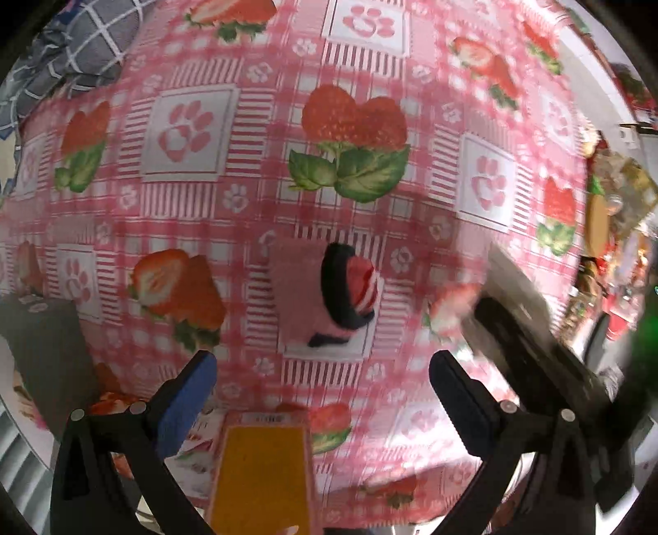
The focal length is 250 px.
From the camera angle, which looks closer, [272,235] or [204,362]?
[204,362]

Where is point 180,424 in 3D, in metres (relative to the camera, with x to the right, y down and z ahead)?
(-0.051, 0.051, 0.069)

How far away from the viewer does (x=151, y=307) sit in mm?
169

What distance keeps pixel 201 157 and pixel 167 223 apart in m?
0.053

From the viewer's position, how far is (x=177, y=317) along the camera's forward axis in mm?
173

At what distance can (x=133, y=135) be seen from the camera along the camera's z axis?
130mm

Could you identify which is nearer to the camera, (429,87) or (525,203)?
(429,87)

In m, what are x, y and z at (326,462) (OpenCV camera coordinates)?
(0.004, 0.208, 0.236)

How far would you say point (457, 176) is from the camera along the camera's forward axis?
16.6 centimetres

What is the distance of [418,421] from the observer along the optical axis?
0.755 feet

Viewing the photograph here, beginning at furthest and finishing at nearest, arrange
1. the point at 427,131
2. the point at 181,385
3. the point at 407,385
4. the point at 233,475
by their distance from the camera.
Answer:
the point at 407,385, the point at 427,131, the point at 233,475, the point at 181,385

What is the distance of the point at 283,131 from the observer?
0.147 metres

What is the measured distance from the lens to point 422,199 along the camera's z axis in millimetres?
169

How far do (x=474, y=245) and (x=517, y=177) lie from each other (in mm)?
88

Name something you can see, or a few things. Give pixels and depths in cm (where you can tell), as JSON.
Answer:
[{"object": "grey box", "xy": [45, 354]}, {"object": "rolled sock", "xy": [325, 296], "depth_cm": 14.2}]

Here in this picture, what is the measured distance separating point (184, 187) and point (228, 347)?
0.408ft

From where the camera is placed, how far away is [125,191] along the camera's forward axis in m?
0.142
